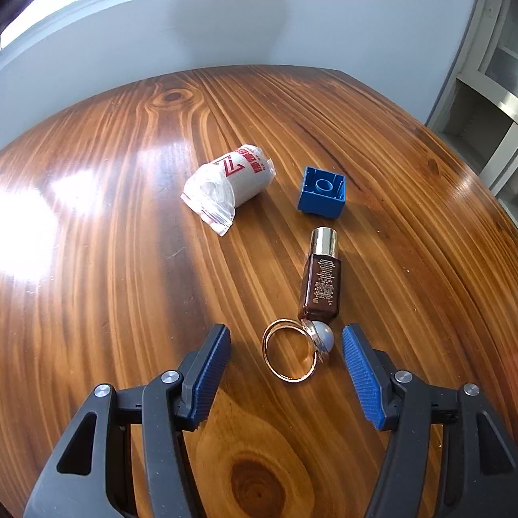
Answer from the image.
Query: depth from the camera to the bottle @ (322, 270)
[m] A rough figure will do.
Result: 0.14 metres
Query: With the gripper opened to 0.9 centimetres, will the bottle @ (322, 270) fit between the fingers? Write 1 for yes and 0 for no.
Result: 0
